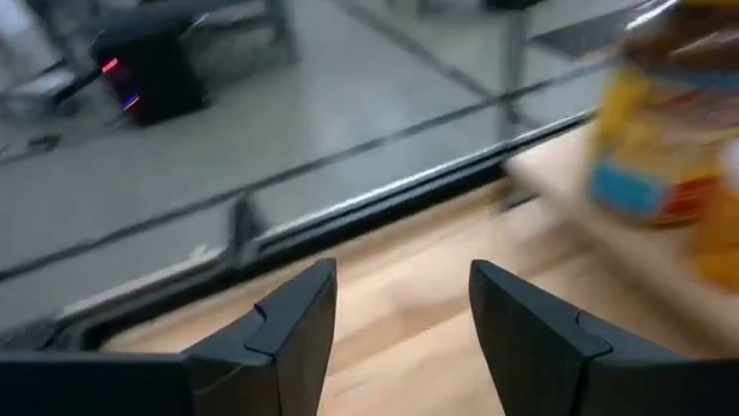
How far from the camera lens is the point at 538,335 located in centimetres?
7.0

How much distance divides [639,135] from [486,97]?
208.8 cm

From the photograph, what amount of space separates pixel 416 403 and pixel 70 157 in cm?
276.1

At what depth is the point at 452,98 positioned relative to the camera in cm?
216.4

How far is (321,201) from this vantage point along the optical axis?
5.578 ft

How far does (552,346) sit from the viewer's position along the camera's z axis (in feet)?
0.22

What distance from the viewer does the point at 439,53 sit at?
2599 millimetres

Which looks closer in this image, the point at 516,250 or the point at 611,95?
the point at 611,95

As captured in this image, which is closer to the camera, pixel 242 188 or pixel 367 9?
pixel 242 188

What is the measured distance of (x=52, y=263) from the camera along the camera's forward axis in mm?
1658

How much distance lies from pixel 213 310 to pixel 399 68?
8.079 ft

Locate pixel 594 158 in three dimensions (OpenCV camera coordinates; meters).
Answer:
(0.126, -0.028, 0.215)

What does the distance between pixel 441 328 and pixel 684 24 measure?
195 millimetres

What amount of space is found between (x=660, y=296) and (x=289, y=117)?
2.20m

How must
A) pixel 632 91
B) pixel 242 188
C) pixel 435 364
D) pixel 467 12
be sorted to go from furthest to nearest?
pixel 467 12, pixel 242 188, pixel 435 364, pixel 632 91

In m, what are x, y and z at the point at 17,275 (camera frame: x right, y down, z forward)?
(-1.471, 0.282, 1.633)

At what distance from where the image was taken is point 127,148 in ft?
7.46

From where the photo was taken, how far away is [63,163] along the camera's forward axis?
2243mm

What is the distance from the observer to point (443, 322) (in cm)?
24.6

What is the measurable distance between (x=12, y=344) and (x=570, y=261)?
37.0cm

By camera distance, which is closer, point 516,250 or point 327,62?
point 516,250

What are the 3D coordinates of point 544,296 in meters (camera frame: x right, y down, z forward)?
(0.036, 0.018, 0.080)

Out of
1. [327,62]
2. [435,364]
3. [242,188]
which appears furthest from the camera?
[327,62]
